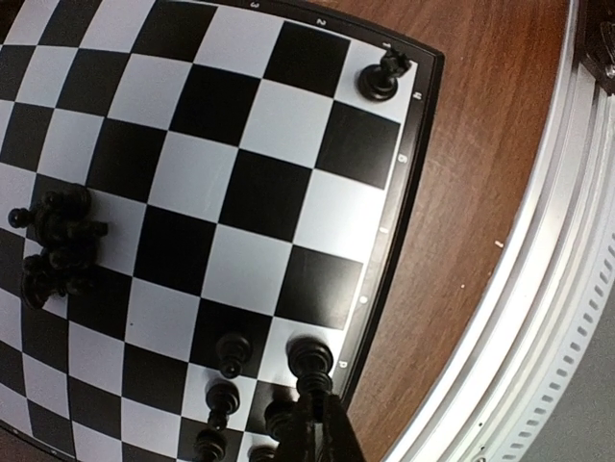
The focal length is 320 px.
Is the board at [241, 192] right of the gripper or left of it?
Left.
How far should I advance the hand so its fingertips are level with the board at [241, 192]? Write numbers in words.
Six centimetres.
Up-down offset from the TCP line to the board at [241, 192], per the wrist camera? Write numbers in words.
Five centimetres up.
